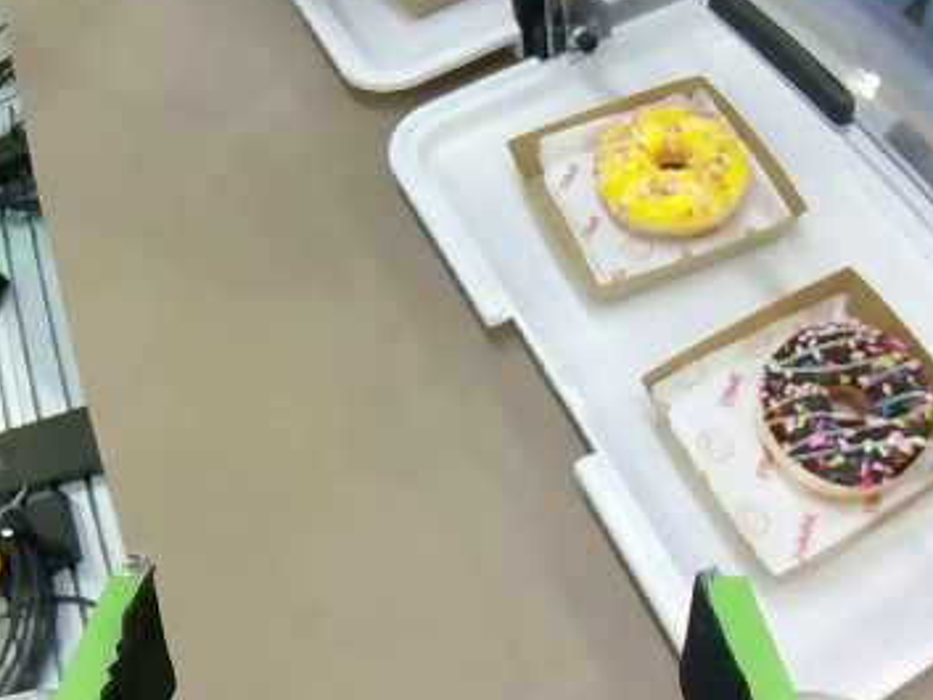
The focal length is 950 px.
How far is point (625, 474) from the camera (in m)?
0.479
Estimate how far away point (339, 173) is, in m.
0.648
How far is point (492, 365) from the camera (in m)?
0.540
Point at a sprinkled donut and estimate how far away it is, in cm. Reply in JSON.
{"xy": [847, 400], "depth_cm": 43.5}
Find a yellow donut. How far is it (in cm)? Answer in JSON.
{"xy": [672, 162], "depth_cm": 55.8}
